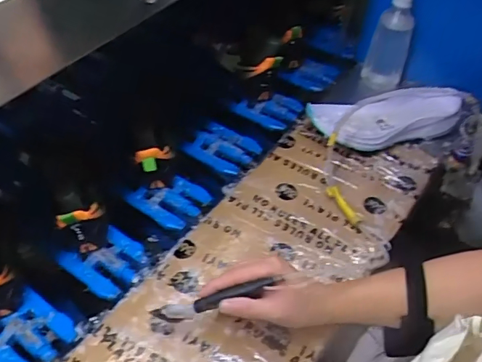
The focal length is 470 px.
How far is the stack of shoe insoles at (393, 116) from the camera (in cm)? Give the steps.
Opposite edges: (312, 124), (462, 99)
Actual size ~ 25.3 cm
Apparent size = sqrt((462 - 312)**2 + (124 - 99)**2) = 152 px
Depth = focal length * actual size / apparent size = 470 * 25.3 / 152 = 78.2 cm
